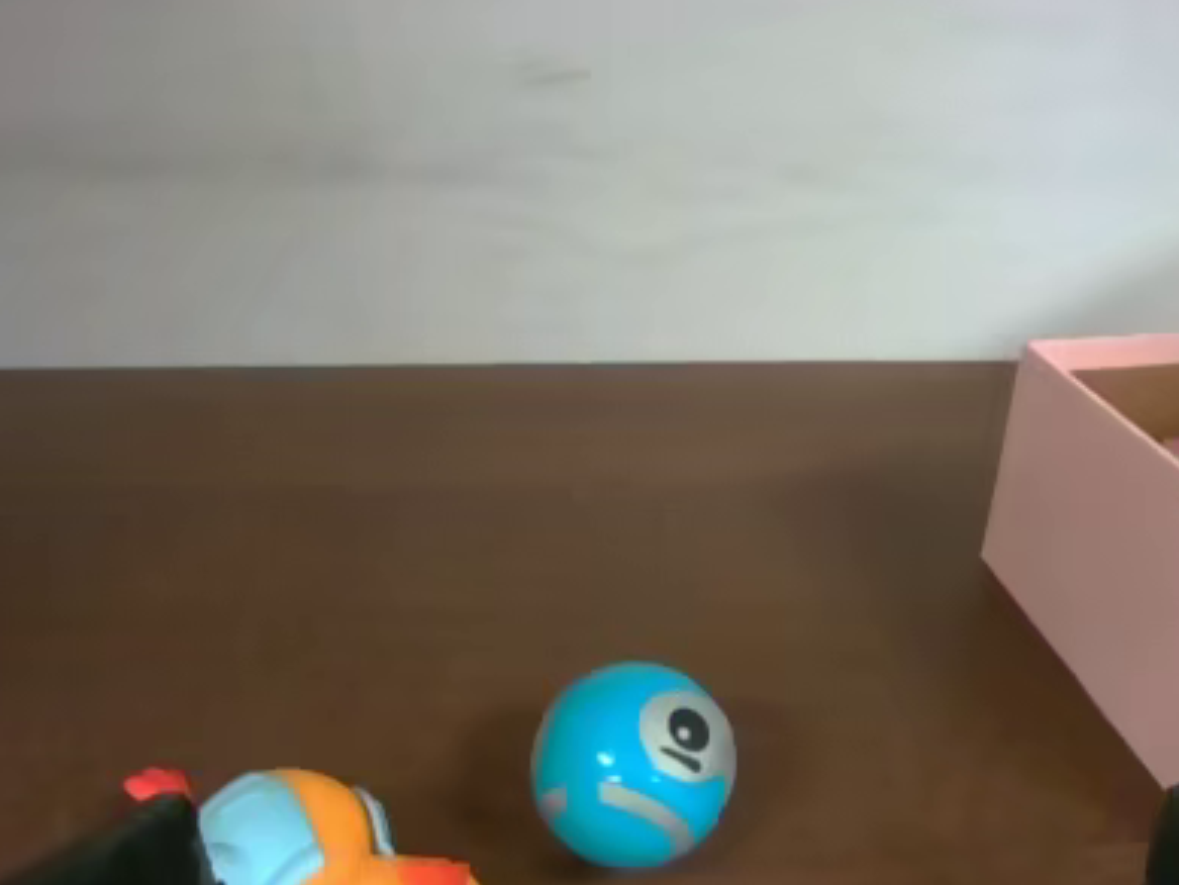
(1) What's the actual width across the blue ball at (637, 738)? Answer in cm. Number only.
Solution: 5.5
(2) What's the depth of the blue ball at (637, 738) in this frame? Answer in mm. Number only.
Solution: 262
